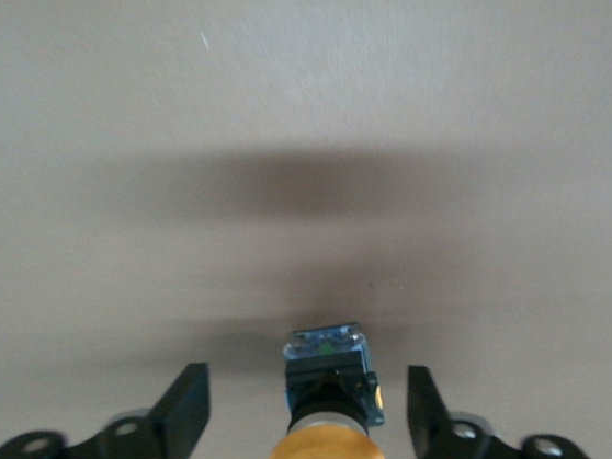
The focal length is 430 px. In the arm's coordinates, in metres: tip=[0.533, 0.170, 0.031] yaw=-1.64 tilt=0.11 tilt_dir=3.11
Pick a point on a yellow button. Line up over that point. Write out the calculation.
Yellow button: at (324, 447)
Spot straight below the gripper: (311, 383)
Offset right in the image ~ 0.006 m
Offset up in the image ~ 0.005 m, ignoring height (the point only appears below the landing spot because of the viewpoint)
Image right, in the arm's axes = (cos(yaw), sin(yaw)) = (cos(-1.64), sin(-1.64)) = (-0.069, -0.998)
Image up, in the arm's axes = (-sin(yaw), cos(yaw)) = (0.998, -0.069)
Move = offset right * image right + offset up * image up = 0.006 * (-0.069, -0.998) + 0.005 * (0.998, -0.069) = (0.005, -0.006) m
Goal = tip + move = (0.533, 0.170) + (0.005, -0.006) = (0.538, 0.164) m
Distance to move = sqrt(0.005**2 + (-0.006)**2) = 0.008 m
Lined up before the move (within 0.02 m)? 0.008 < 0.02, so yes
